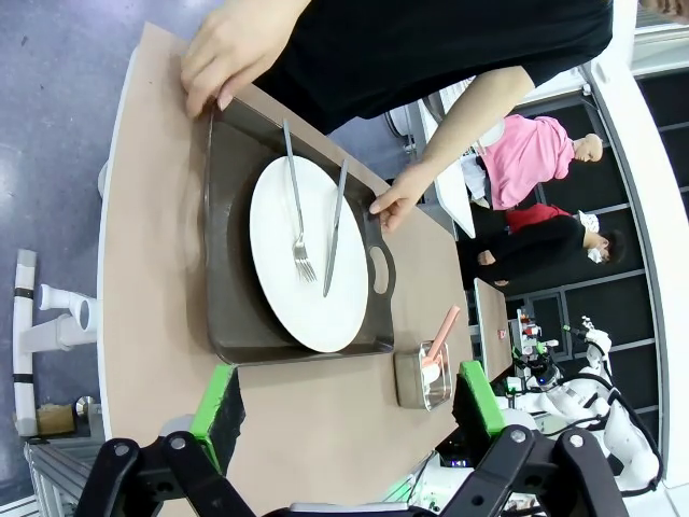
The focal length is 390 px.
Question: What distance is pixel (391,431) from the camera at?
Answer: 62.5 cm.

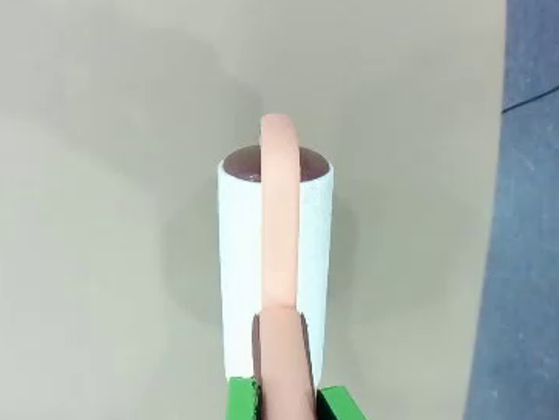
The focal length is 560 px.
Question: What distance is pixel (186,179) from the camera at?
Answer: 27.1 cm.

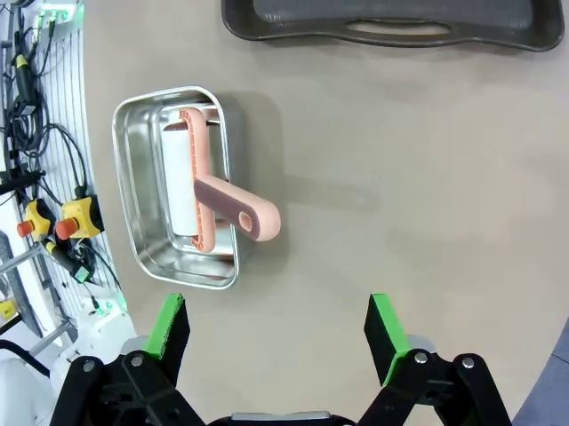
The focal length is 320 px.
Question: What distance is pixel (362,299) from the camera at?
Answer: 31.2 cm.

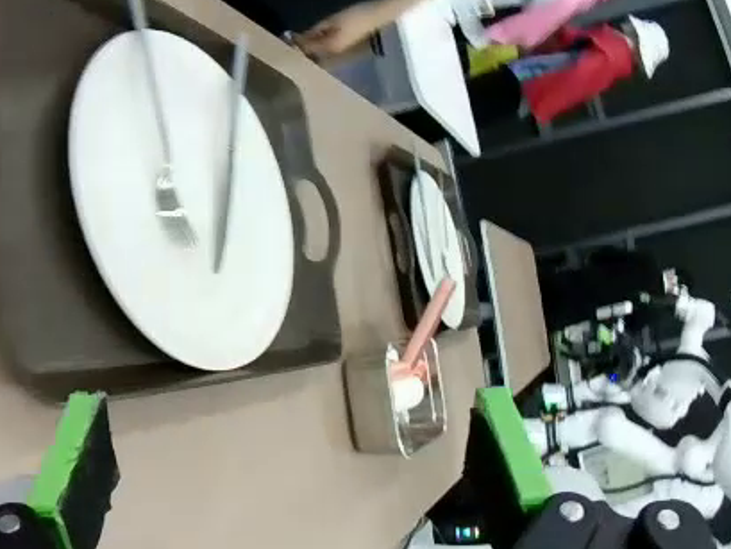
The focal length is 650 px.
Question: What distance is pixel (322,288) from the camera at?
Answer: 64.8 cm.

